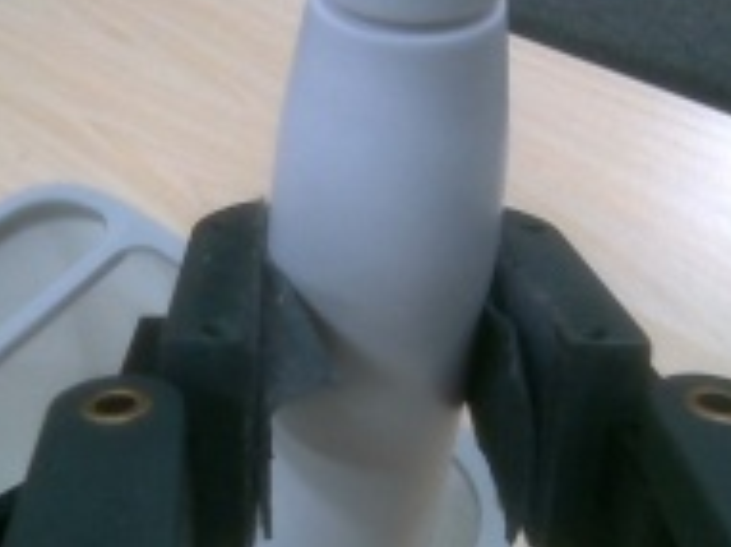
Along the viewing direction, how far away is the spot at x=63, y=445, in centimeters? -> Relative to the camera, the spot at x=63, y=445 sits at a depth of 6.4 cm.
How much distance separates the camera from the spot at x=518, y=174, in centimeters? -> Seen from the camera, the spot at x=518, y=174 lies at a depth of 36.0 cm.
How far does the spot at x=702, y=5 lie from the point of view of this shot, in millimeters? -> From the viewpoint of this photo, the spot at x=702, y=5 is 1457 mm away.
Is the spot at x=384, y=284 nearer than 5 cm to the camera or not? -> no
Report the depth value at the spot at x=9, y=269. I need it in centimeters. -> The camera sees the spot at x=9, y=269 at a depth of 20.9 cm.
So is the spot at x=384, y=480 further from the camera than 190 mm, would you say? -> no
